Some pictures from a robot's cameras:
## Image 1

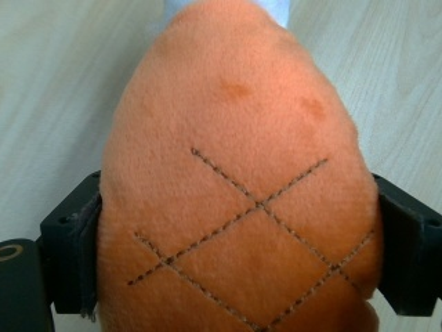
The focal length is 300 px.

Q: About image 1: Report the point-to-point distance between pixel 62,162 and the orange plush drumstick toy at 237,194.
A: 0.095 meters.
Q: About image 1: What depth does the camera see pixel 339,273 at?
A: 0.069 meters.
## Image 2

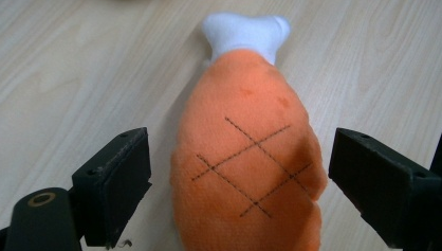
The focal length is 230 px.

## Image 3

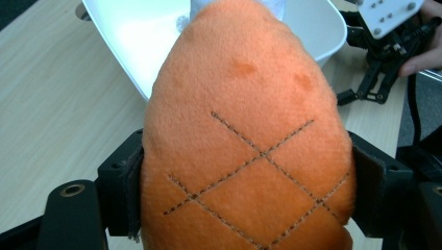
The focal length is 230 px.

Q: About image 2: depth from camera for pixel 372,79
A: 0.172 meters.
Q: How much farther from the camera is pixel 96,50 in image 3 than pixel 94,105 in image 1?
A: 0.207 meters.
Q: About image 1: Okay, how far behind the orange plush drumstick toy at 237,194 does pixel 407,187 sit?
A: 0.091 meters.
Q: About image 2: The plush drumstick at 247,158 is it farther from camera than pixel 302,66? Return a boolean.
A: False
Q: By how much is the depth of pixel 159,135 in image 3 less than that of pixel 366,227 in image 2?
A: 0.085 meters.
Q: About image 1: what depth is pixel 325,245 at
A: 0.068 meters.
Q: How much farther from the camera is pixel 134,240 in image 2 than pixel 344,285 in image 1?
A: 0.063 meters.
